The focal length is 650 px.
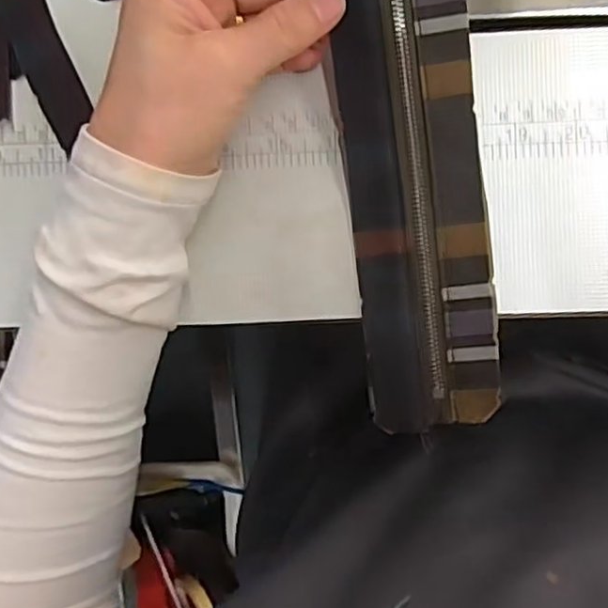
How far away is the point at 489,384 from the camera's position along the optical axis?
27.2 centimetres

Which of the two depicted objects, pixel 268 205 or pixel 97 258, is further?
pixel 268 205

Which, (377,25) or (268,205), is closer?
(377,25)

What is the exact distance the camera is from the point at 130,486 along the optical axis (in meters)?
0.301

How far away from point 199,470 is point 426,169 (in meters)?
0.736

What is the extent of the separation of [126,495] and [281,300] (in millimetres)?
107

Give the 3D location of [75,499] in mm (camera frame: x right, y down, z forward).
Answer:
(-86, 73, 275)

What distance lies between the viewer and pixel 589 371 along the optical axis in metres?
0.392

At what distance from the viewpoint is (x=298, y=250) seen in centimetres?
28.1

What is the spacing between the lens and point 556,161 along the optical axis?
0.258 m

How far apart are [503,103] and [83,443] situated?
0.705ft

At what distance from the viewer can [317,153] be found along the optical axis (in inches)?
10.83

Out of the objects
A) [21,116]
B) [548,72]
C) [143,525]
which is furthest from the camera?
[143,525]

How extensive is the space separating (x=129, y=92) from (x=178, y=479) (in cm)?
76.9

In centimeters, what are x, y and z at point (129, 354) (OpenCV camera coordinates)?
(-6.8, 1.8, 27.5)

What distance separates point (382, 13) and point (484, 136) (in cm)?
6.6

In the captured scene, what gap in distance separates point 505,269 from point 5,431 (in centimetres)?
20.4

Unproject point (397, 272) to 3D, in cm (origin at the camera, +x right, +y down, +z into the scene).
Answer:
(4.0, -1.4, 27.4)

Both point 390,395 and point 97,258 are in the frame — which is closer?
point 97,258

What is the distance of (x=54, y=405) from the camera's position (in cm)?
25.6

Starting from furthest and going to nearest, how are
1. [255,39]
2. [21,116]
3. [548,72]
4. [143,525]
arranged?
[143,525]
[21,116]
[548,72]
[255,39]

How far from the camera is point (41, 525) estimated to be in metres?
0.273

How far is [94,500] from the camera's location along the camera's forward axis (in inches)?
10.99
